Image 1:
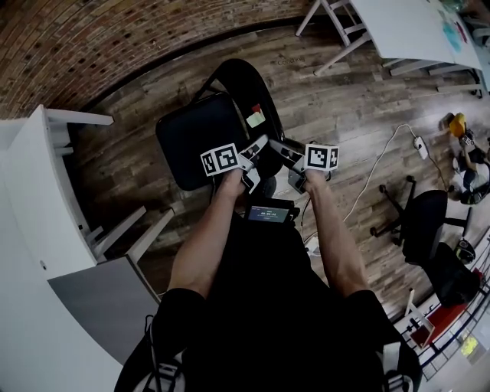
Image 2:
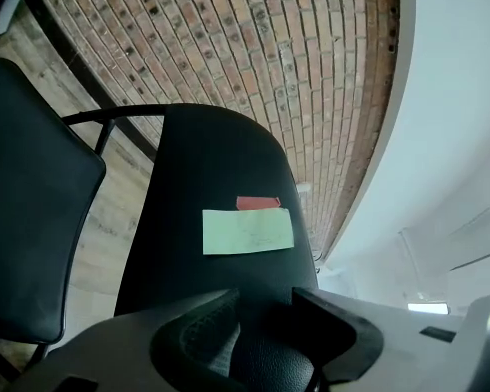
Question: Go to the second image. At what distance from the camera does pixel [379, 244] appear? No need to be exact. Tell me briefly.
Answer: 2197 millimeters, roughly.

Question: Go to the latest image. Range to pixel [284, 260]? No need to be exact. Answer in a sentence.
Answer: It's 104 millimeters away.

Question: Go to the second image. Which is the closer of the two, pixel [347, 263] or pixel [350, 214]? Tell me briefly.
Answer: Pixel [350, 214], I think.

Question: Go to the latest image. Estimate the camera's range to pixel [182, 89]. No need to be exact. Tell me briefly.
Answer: About 591 millimeters.

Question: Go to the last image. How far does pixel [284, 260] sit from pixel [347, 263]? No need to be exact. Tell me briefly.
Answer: approx 4131 millimeters

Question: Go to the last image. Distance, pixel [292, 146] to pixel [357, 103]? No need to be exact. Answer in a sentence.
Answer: I get 424 millimeters.

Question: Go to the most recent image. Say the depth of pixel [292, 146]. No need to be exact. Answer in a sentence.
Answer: Its depth is about 840 millimeters.

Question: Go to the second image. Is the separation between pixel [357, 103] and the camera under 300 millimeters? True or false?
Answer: false

